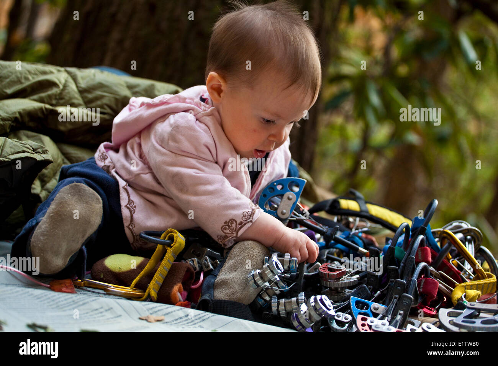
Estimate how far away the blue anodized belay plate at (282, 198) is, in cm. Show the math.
Edge pixels: (300, 178), (276, 218)
True size ≈ 12.6 cm
Size in pixels = √((300 − 276)² + (218 − 178)²) = 47 px
Focal length ≈ 460 px
Distance = focal length × true size ÷ size in pixels = 460 × 12.6 ÷ 47 = 123.3 cm
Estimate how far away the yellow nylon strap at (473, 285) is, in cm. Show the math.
Edge pixels: (451, 294), (496, 280)
True size ≈ 10.3 cm
Size in pixels = √((496 − 451)² + (294 − 280)²) = 47 px
Distance = focal length × true size ÷ size in pixels = 460 × 10.3 ÷ 47 = 100.8 cm
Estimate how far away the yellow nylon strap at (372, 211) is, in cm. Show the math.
Edge pixels: (338, 200), (411, 223)
True size ≈ 24.1 cm
Size in pixels = √((411 − 338)² + (223 − 200)²) = 77 px
Distance = focal length × true size ÷ size in pixels = 460 × 24.1 ÷ 77 = 144.0 cm
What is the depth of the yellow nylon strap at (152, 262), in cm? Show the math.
Edge pixels: (176, 230), (140, 300)
True size ≈ 17.0 cm
Size in pixels = √((176 − 140)² + (300 − 230)²) = 79 px
Distance = focal length × true size ÷ size in pixels = 460 × 17.0 ÷ 79 = 99.0 cm
